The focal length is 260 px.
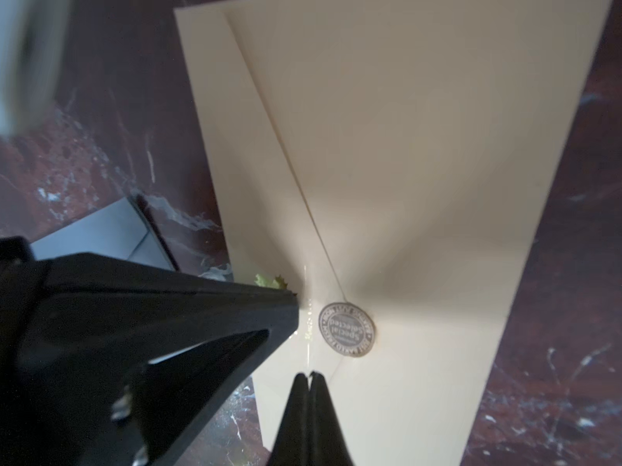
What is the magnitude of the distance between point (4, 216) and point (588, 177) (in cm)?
30.3

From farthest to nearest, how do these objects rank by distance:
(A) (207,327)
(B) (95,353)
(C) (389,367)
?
(C) (389,367)
(A) (207,327)
(B) (95,353)

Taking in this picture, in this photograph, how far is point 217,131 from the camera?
99 millimetres

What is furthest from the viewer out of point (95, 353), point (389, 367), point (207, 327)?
point (389, 367)

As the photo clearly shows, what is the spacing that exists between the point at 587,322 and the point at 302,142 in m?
0.106

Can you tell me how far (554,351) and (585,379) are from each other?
14 millimetres

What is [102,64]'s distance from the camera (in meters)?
0.104

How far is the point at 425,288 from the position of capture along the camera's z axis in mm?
97

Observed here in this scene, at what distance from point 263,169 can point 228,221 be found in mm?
30

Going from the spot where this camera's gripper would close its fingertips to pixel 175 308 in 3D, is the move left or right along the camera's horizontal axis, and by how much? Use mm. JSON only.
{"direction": "left", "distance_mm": 40}

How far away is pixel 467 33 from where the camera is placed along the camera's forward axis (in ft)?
0.217

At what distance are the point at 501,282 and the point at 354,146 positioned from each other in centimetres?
6.4

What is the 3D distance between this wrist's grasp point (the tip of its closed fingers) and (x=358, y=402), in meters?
0.054

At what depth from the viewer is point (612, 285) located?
0.256 ft

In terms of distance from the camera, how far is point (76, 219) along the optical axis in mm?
152

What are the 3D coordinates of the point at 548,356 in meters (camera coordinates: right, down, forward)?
(0.083, 0.040, 0.092)

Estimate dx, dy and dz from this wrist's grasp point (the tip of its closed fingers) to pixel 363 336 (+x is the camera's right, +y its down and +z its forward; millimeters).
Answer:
(24, -9, 21)

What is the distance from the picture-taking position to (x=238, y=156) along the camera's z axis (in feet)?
0.329

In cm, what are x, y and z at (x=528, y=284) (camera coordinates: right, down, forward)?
(7.0, 1.5, 8.5)

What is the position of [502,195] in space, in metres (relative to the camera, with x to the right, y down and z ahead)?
(0.056, -0.010, 0.078)

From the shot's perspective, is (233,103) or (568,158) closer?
(568,158)

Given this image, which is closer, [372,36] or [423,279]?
[372,36]

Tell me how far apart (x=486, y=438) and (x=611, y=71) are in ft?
0.429

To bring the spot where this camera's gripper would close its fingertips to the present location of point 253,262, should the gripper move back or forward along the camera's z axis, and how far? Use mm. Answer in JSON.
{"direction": "forward", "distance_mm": 25}

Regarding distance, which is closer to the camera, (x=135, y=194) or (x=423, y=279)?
(x=423, y=279)

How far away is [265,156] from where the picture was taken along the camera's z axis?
9.7cm

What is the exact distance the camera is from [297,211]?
10.2 centimetres
